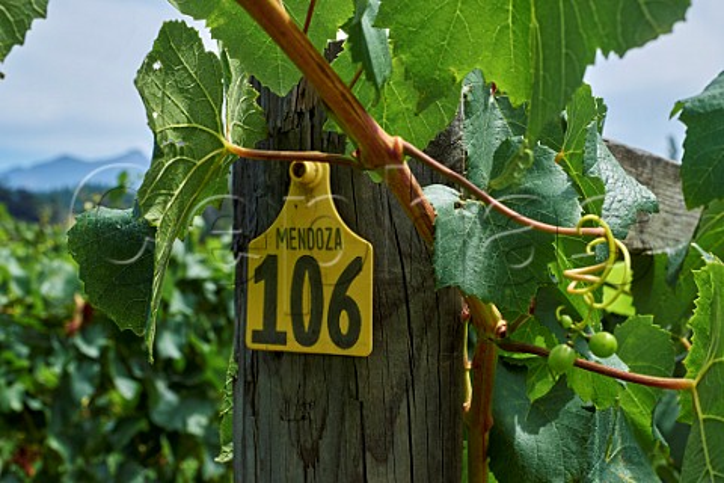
### Estimate the actual length of the yellow plastic tag located at (309, 275). [centimeters] No need to be exact. Leave out the unit.
11

### Estimate the actual length of the grapevine leaf located at (187, 136). [centimeters] No need to be exact. Leave out the unit.
16

### Estimate the actual length of the leaf stem located at (495, 201). [centimeters] No need to be exact. Leave out the unit.
11

### Width of the yellow plastic tag located at (309, 275) please. [centimeters] No need to be exact. Leave out the unit.
7

